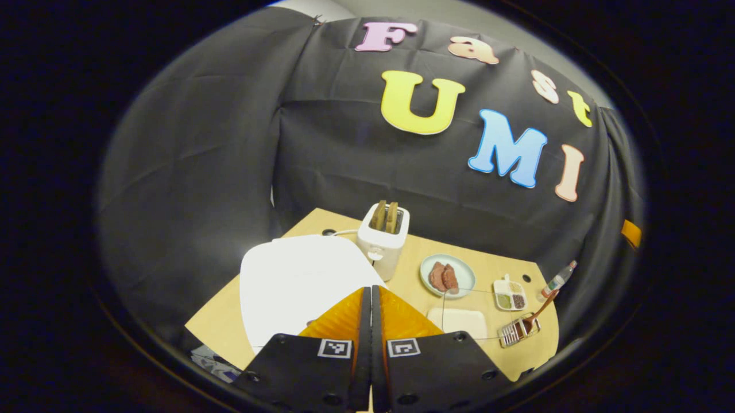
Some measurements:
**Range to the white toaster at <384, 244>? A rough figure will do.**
About 49 centimetres.

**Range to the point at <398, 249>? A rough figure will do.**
About 50 centimetres.

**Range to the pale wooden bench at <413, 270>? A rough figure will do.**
About 63 centimetres.

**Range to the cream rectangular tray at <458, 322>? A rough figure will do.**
About 40 centimetres.

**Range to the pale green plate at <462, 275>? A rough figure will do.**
About 60 centimetres.

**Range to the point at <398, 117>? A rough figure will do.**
About 68 centimetres.

